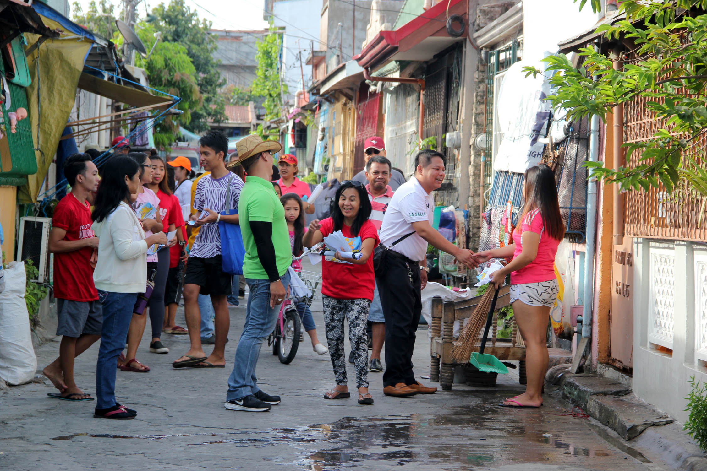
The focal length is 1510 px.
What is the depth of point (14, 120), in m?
14.909
